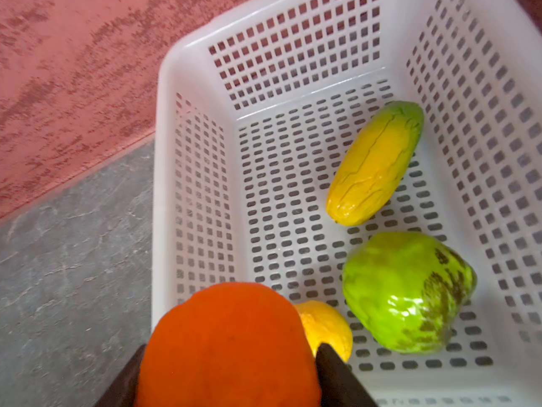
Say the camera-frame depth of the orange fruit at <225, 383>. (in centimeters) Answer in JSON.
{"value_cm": 6.8}
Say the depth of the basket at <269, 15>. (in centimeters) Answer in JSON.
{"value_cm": 26.7}
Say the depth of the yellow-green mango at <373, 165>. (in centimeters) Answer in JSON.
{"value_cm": 23.6}
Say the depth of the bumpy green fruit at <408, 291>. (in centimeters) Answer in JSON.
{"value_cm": 18.1}
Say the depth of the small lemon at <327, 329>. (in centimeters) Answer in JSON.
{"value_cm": 21.0}
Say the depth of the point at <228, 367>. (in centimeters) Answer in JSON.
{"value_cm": 7.0}
